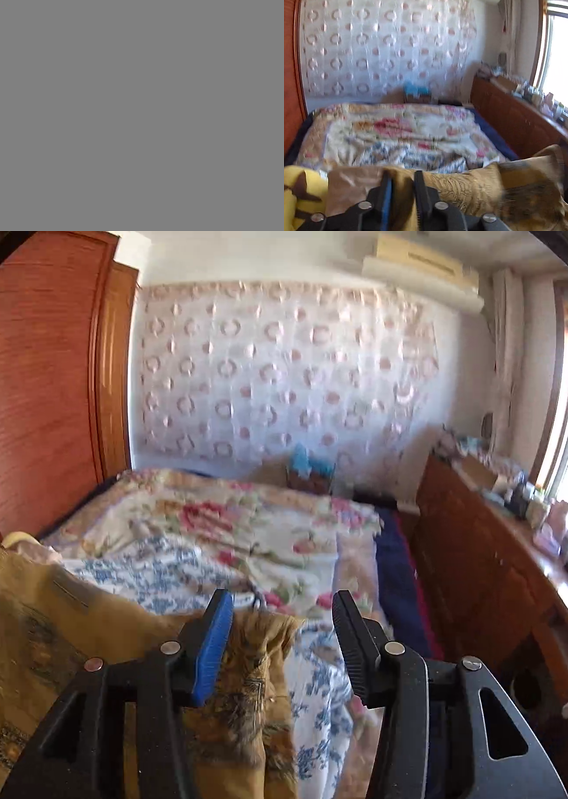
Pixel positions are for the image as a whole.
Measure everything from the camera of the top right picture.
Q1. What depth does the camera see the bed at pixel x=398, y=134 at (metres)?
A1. 0.98 m

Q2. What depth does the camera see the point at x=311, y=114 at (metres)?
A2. 0.97 m

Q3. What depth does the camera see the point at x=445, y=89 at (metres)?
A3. 2.22 m

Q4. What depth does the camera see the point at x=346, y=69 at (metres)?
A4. 1.66 m

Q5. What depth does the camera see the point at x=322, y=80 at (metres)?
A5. 1.60 m

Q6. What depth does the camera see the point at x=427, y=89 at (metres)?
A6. 2.07 m

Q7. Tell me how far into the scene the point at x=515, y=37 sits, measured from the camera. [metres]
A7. 1.77 m

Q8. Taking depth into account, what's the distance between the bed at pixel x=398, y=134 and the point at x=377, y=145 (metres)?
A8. 0.18 m

